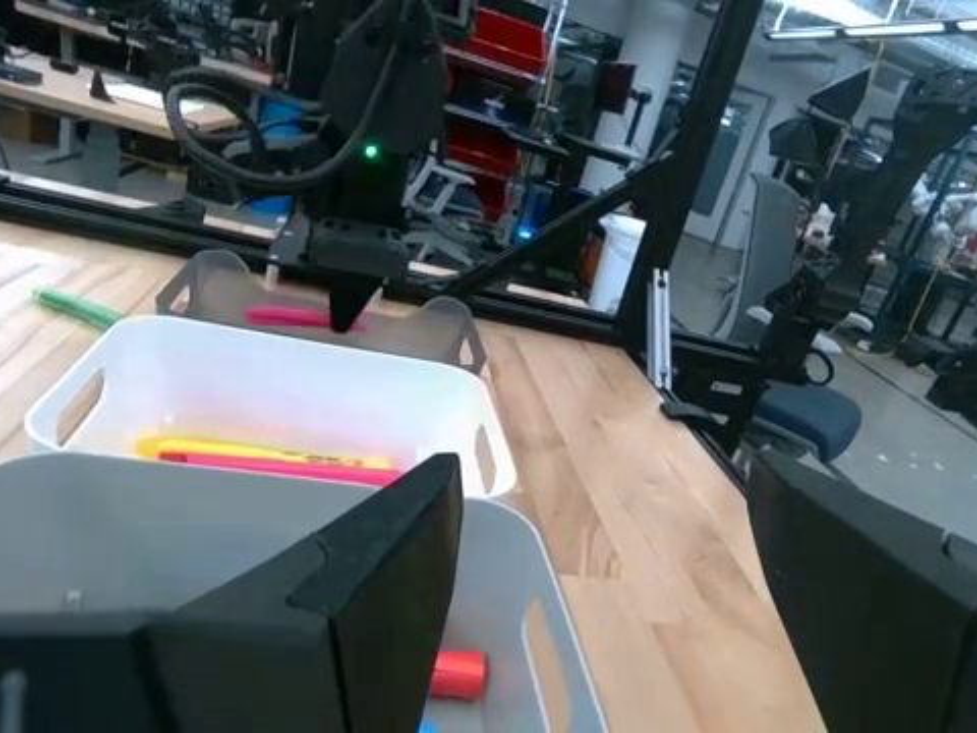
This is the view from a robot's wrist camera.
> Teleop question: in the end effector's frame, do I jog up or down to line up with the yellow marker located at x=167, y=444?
down
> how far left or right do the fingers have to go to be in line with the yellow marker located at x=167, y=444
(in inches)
left: 8.8 in
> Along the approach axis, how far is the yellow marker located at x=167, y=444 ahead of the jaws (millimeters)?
231 mm
